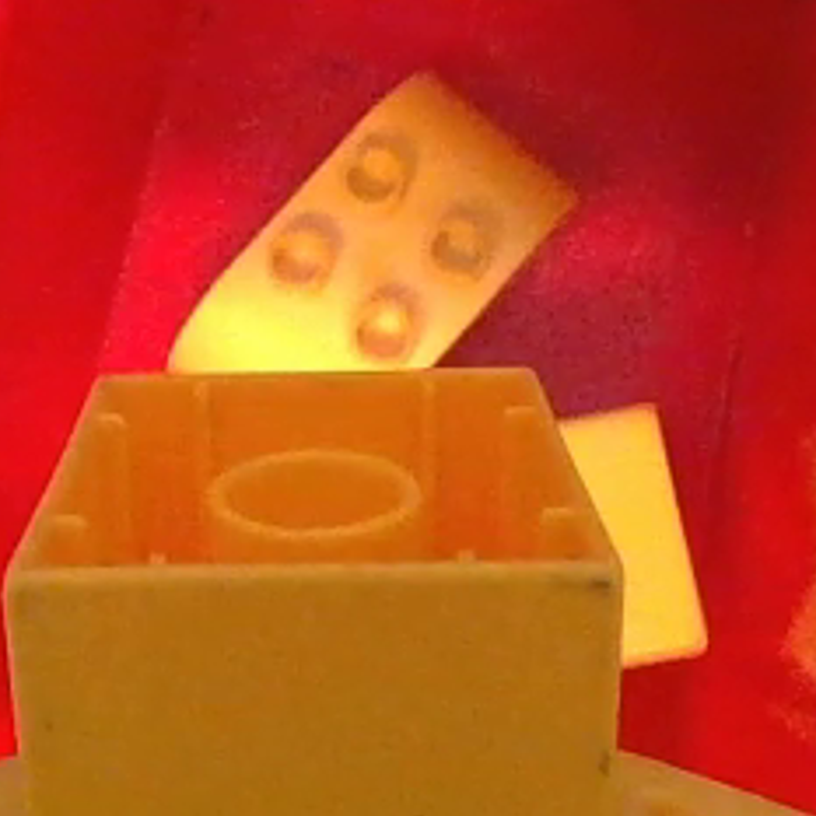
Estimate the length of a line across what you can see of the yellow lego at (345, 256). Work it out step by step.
Real span: about 3.2 cm
Endpoints: (286, 203), (448, 348)
Apparent span = sqrt((448 - 286)^2 + (348 - 203)^2) = 217 px
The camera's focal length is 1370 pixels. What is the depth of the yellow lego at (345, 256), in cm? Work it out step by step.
Depth = focal length * real span / apparent span = 1370 * 3.2 / 217 = 20.2 cm
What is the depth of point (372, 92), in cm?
22.3
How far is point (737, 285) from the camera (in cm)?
21.4
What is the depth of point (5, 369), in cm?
17.6
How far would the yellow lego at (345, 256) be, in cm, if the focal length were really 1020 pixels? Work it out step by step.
Depth = focal length * real span / apparent span = 1020 * 3.2 / 217 = 15.0 cm
